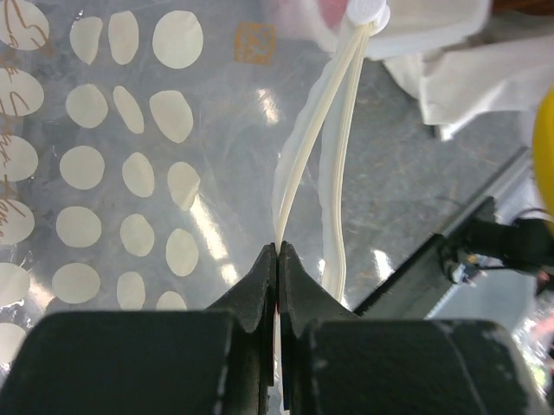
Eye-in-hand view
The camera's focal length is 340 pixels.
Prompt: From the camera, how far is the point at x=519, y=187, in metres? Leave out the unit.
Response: 0.743

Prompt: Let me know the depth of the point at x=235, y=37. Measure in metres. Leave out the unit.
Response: 0.305

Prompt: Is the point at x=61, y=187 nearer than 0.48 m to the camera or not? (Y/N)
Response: Y

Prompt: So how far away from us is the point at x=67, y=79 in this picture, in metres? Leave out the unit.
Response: 0.245

